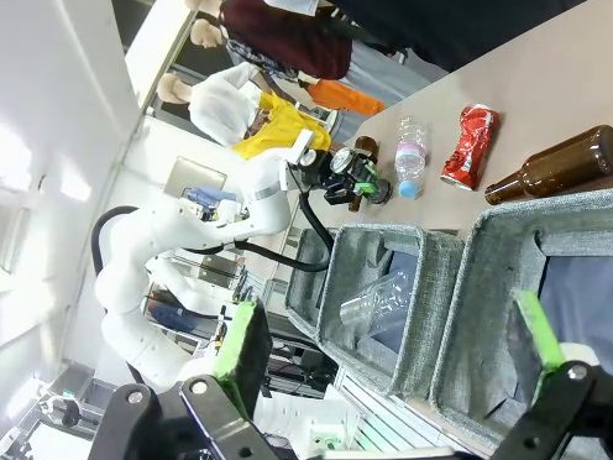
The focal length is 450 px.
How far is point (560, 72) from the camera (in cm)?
55.3
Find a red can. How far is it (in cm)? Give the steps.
Position in the image: (477, 119)
Edge pixels: (457, 186), (484, 105)
Apparent size = √((484 − 457)² + (186 − 105)²) = 85 px
Physical size ≈ 12.7 cm
Distance = focal length × physical size ÷ apparent size = 450 × 12.7 ÷ 85 = 67.2 cm
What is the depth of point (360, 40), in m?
2.224
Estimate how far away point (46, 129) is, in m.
2.763
